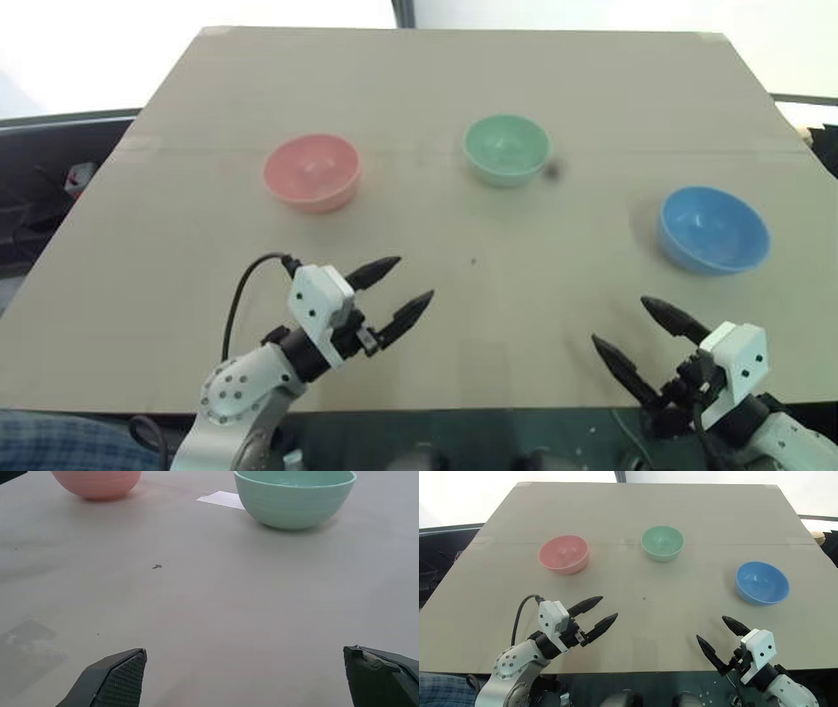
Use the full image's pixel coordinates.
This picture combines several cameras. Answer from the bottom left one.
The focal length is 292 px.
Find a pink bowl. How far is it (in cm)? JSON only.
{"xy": [94, 471], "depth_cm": 35.2}
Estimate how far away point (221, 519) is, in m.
0.350
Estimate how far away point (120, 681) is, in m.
0.081
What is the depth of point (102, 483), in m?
0.370
